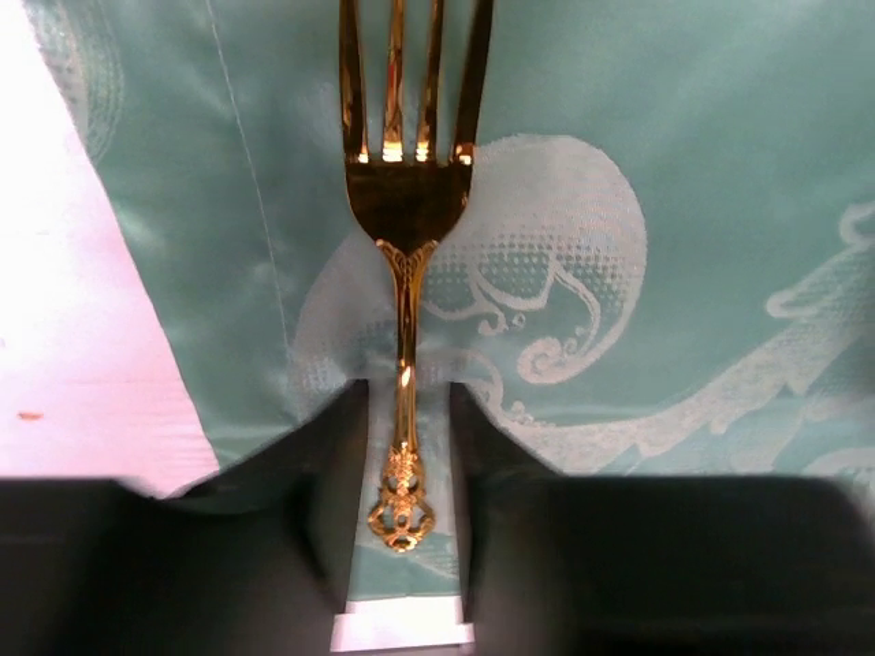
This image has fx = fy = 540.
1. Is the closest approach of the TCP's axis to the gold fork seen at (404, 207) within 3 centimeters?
No.
